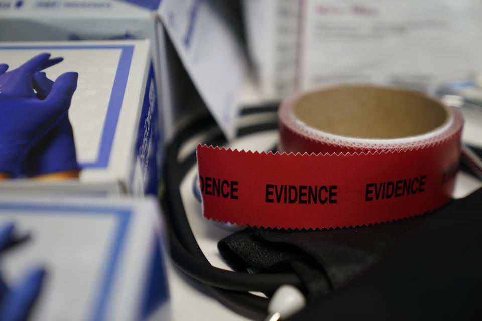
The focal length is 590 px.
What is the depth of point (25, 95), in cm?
26.7
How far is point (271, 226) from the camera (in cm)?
27.5
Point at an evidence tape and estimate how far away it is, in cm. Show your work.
Location: (340, 162)
Opposite edges: (201, 192), (460, 136)
Size in pixels = √((460 - 201)² + (192 - 136)²) = 265 px
Actual size ≈ 12.5 cm
Distance = focal length · actual size / size in pixels = 590 · 12.5 / 265 = 27.8 cm
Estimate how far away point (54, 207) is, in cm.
21.6
